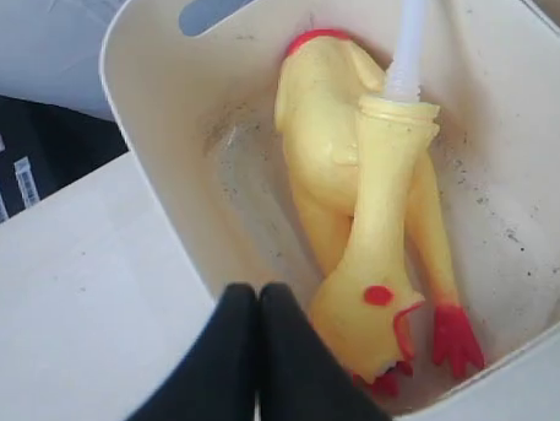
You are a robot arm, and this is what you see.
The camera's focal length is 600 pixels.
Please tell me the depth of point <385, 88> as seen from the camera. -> 28.9cm.
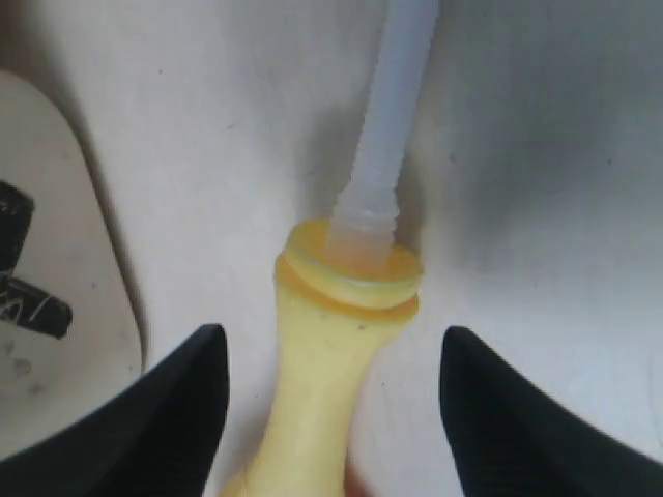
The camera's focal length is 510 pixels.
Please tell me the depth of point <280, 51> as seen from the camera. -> 16.0cm.
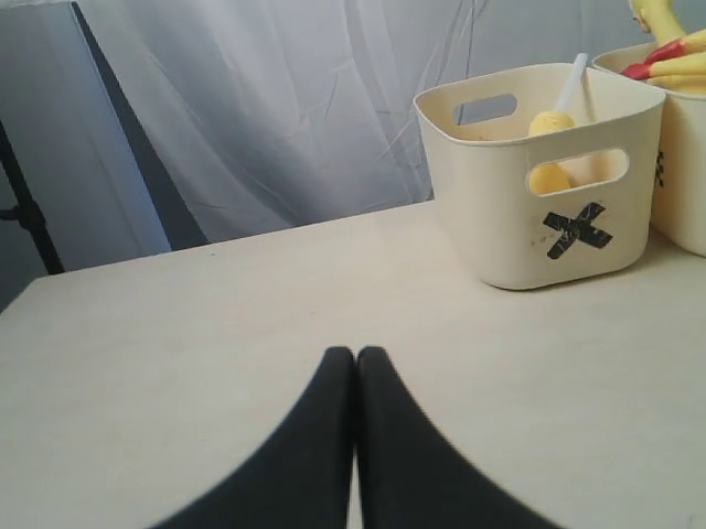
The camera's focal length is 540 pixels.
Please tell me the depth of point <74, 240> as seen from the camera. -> 111.0cm.
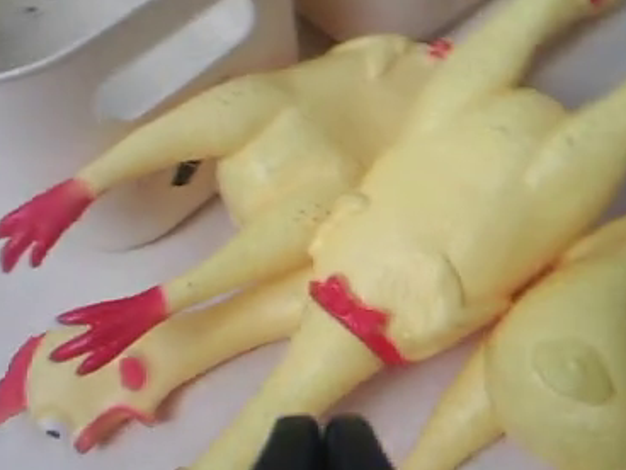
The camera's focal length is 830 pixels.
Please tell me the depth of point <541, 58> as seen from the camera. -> 46.6cm.
